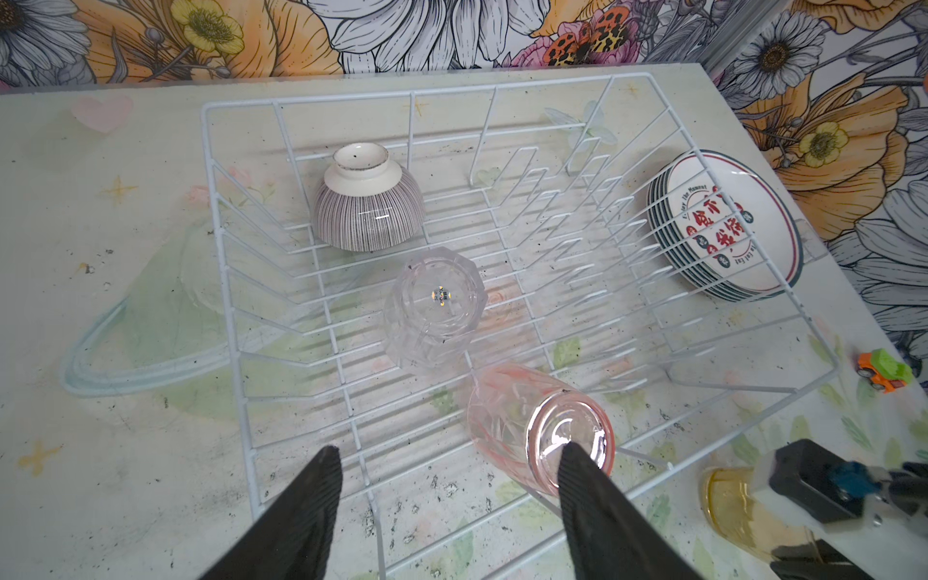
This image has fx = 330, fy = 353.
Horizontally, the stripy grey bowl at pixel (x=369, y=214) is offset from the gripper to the left.
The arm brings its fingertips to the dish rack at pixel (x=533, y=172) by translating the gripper 11.3 centimetres to the right, 1.3 centimetres up and 38.4 centimetres forward.
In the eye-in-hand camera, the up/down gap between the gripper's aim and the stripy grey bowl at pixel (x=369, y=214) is 0.8 centimetres up.
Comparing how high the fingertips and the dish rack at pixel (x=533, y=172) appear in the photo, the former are lower.
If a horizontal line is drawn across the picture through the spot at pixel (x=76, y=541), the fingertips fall above it.
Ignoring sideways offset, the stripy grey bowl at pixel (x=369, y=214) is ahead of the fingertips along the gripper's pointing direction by 21.7 centimetres.
